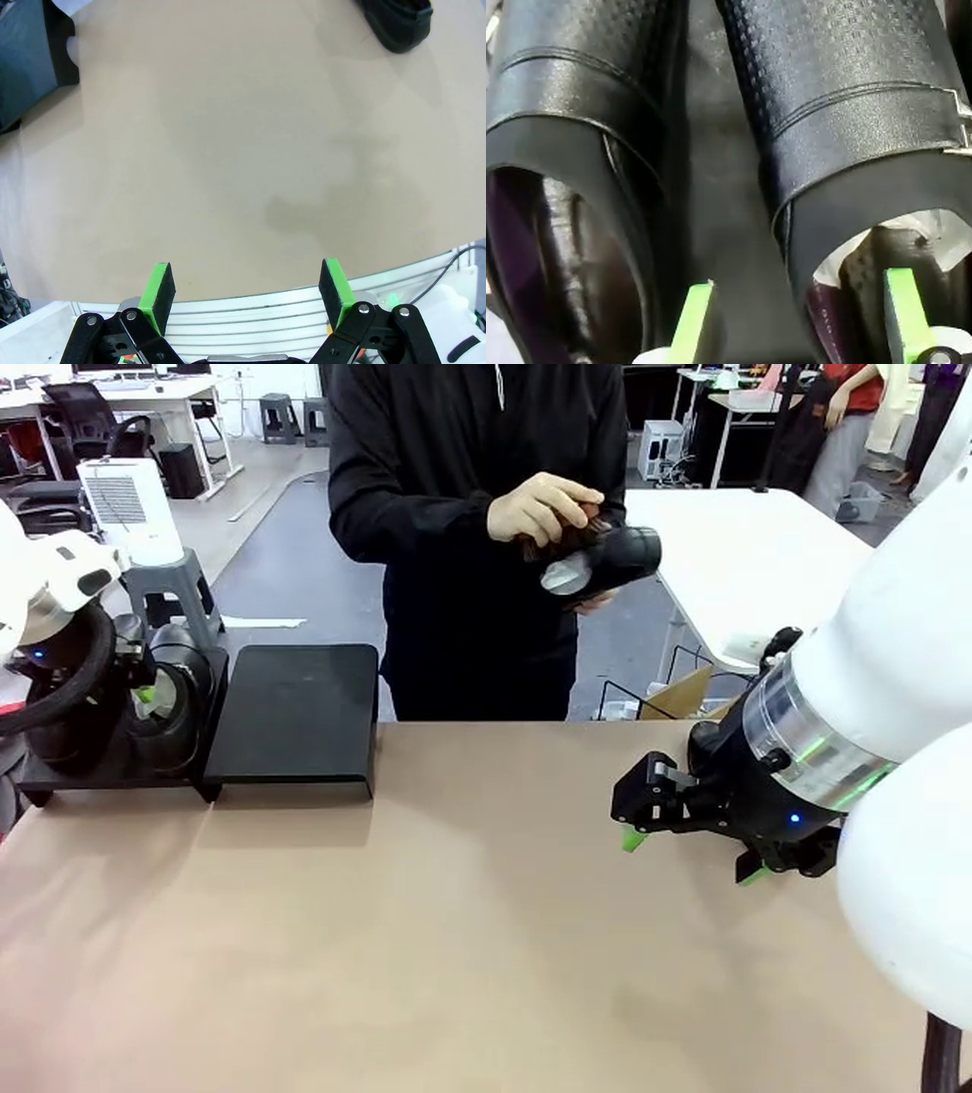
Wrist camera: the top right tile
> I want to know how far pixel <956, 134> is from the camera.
13.3 cm
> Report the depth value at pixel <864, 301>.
14.8 cm
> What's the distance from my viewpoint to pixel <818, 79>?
14.7 cm
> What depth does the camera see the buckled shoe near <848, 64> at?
14.6 cm
